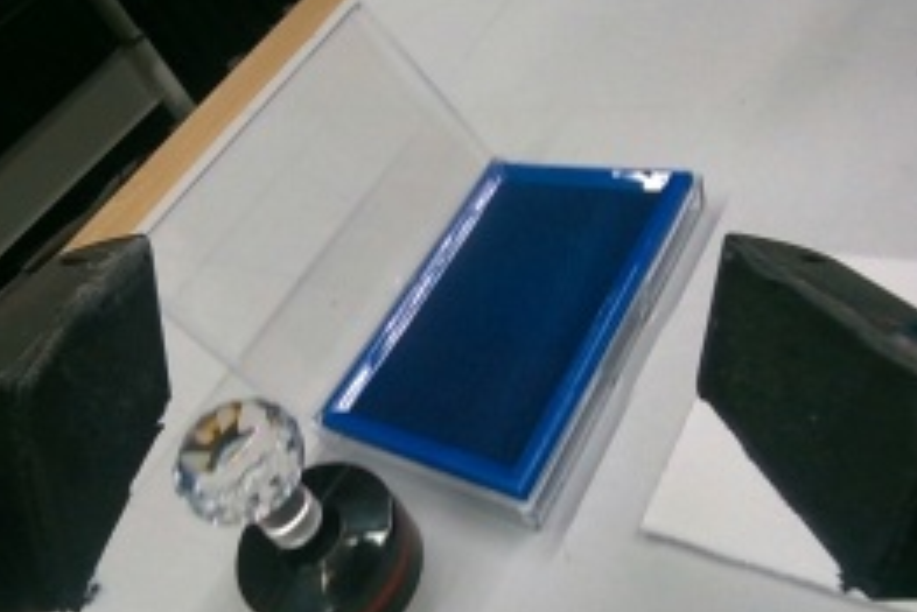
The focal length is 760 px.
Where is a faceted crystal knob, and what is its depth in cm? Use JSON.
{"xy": [239, 466], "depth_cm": 18.2}
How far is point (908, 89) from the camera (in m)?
0.266
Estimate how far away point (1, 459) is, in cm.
7.1
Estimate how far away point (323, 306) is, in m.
0.325
